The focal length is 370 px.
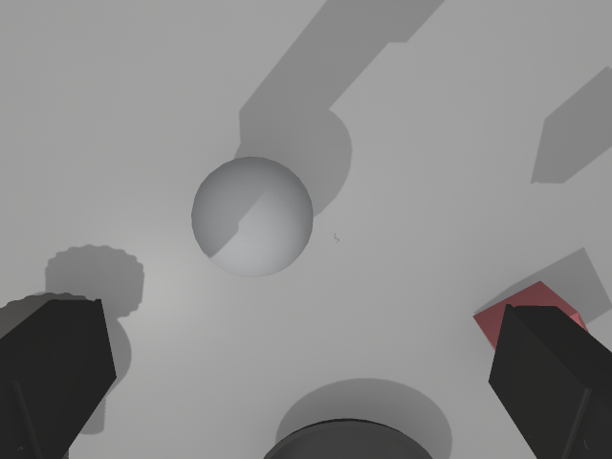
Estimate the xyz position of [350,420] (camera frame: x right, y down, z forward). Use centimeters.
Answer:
(1.9, 8.3, 16.0)

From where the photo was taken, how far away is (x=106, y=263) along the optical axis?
0.501 ft

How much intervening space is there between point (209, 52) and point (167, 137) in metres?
0.033

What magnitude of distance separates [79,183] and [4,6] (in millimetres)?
60

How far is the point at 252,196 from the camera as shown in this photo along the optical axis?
0.104m

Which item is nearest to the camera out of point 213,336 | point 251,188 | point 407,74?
point 251,188

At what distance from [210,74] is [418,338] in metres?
0.135

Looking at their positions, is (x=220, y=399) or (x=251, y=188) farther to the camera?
(x=220, y=399)

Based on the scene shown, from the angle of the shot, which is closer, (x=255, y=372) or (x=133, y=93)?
(x=133, y=93)

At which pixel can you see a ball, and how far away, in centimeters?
(252, 217), 10.3 centimeters

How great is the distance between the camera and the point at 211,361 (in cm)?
16.9

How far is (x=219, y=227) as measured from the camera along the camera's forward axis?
0.105 meters

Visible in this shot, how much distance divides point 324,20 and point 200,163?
6.5 cm

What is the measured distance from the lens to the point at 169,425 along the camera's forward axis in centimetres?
18.3

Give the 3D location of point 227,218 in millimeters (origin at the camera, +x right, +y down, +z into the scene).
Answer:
(-22, -3, 104)

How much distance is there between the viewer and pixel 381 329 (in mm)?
160

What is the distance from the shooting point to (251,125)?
132mm

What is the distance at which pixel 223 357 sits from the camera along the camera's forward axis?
6.60 inches
